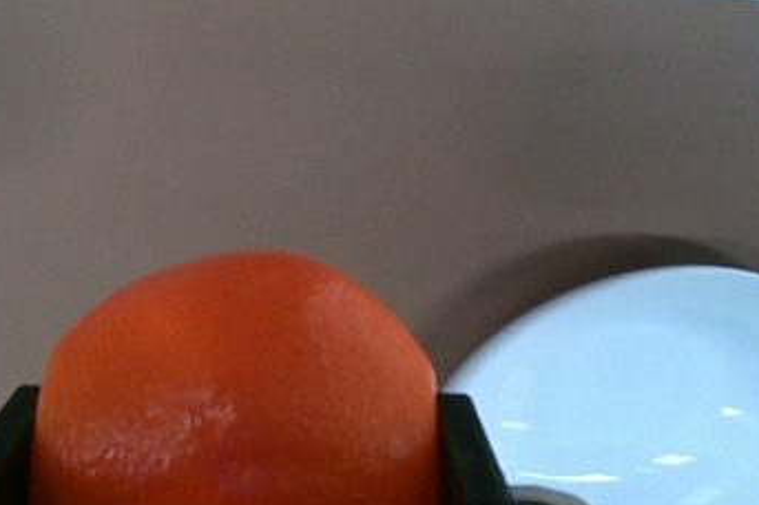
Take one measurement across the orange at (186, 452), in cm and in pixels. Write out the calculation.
Real size ≈ 6.4 cm
Edge pixels: (34, 452), (437, 452)
Size in the image = 437 - 34 = 403 px
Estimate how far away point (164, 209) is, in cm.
37.9
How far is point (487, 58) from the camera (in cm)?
36.0
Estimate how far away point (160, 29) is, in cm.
34.0
